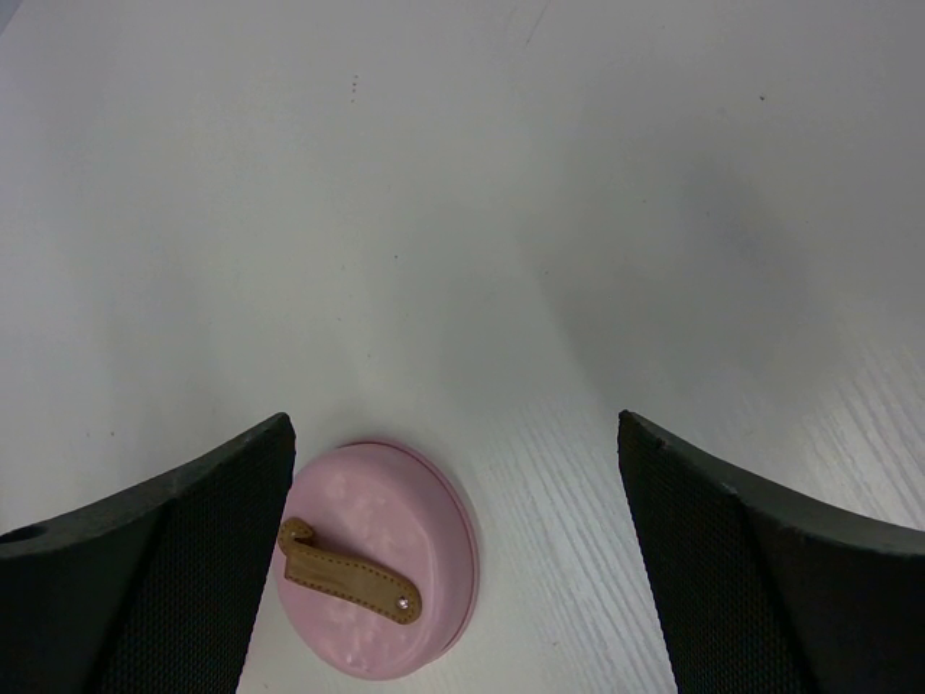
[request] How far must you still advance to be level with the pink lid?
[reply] 2.7 centimetres
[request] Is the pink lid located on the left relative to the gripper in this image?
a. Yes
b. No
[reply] a.
